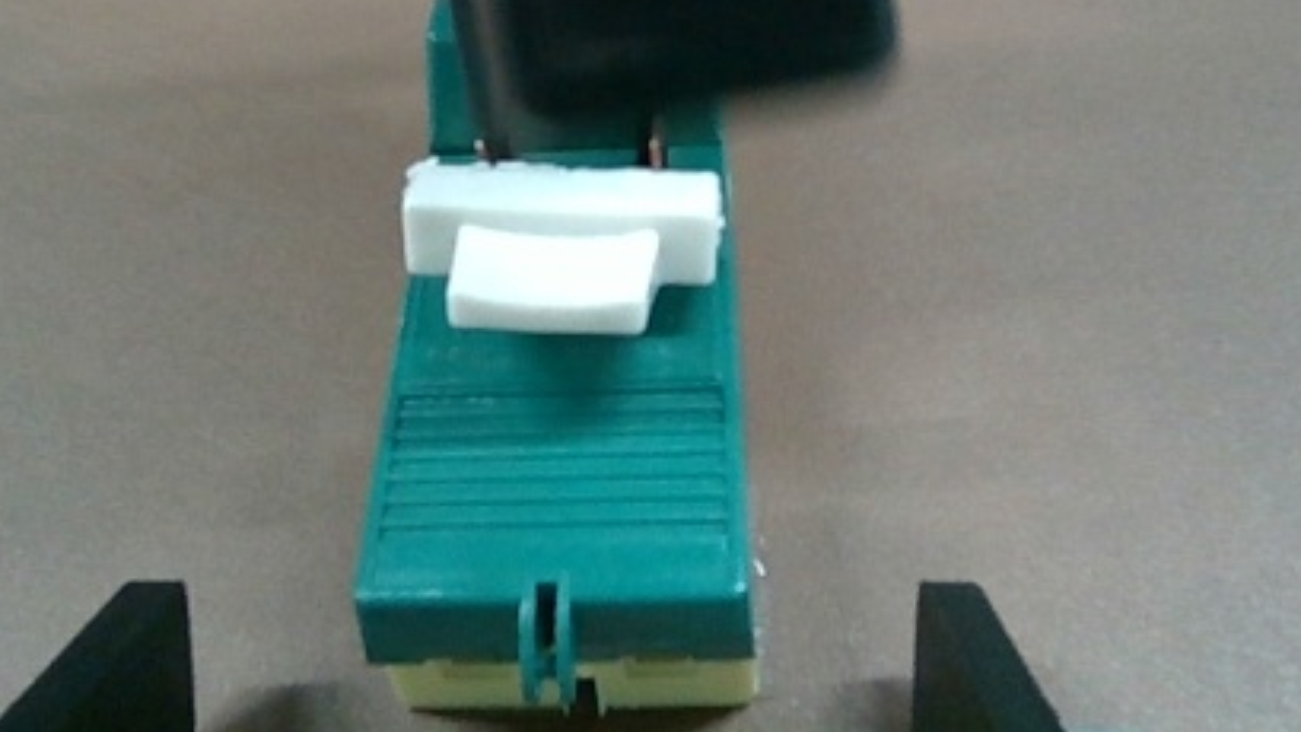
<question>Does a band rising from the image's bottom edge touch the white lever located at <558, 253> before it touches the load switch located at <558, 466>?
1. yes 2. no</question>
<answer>2. no</answer>
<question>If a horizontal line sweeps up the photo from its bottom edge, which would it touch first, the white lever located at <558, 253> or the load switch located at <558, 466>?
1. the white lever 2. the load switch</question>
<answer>2. the load switch</answer>
